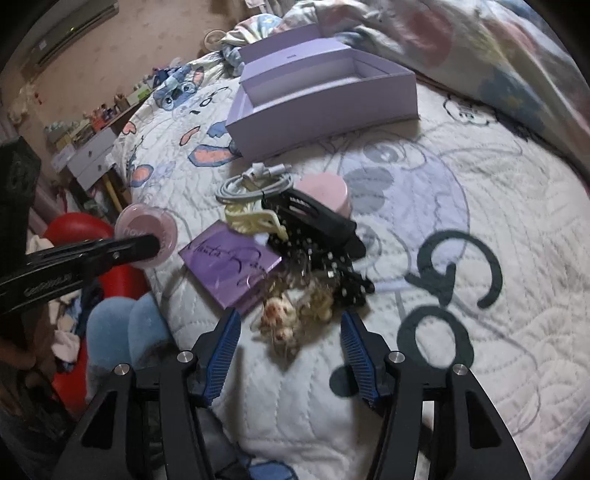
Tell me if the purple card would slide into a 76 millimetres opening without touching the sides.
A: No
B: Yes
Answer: B: Yes
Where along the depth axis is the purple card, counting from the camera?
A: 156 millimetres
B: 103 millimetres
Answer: A: 156 millimetres
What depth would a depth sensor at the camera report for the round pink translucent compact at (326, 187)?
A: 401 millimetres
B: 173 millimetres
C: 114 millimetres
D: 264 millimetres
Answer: B: 173 millimetres
